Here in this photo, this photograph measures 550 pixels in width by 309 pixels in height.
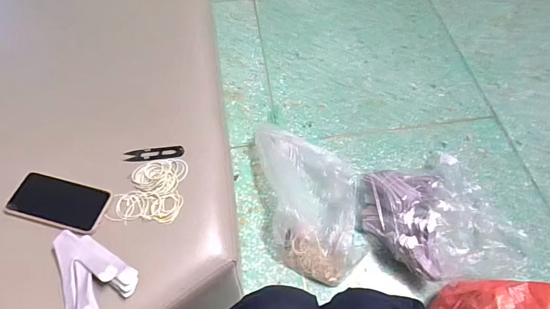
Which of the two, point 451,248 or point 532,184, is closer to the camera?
point 451,248

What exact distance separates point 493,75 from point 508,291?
0.910 metres

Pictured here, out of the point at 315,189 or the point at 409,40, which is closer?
the point at 315,189

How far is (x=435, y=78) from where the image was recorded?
4.443ft

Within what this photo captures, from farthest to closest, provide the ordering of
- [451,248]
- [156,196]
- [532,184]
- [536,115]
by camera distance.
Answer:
[536,115] > [532,184] > [451,248] > [156,196]

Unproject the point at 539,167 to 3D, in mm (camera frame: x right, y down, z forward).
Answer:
(859, 41, 1222)

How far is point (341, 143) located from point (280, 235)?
0.388m

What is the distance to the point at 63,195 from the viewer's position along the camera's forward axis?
0.613m

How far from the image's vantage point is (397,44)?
142.1 centimetres

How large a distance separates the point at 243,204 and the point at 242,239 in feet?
0.330

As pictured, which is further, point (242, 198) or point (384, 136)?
point (384, 136)

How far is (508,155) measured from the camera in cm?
121.8

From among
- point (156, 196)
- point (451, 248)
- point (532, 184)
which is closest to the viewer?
point (156, 196)

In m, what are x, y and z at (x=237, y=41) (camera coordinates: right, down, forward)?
(-0.141, -0.424, 1.408)

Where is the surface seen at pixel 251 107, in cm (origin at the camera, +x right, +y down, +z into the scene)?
(-7.7, -15.4, 123.0)

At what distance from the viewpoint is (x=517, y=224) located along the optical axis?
1057mm

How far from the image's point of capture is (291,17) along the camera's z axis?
59.37 inches

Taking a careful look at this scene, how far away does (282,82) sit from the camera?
1.294m

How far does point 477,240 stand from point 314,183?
46.1cm

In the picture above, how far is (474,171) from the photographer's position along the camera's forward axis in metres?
1.155

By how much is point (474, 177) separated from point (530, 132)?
1.097 ft

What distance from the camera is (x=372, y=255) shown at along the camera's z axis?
0.977 metres

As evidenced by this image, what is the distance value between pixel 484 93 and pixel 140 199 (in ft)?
4.153
